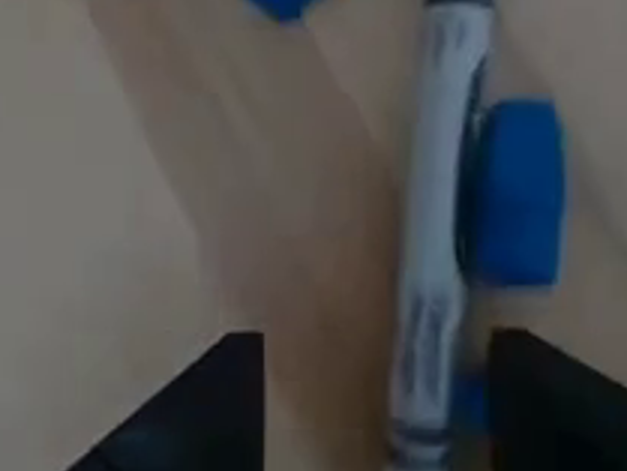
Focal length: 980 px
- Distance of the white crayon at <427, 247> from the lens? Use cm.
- 13.0 centimetres
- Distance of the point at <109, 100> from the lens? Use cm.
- 13.9 centimetres
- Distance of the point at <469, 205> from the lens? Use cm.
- 13.0 centimetres
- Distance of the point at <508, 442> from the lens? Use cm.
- 9.9 centimetres
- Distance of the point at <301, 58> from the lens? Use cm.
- 13.6 centimetres
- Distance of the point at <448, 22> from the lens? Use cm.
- 13.0 centimetres
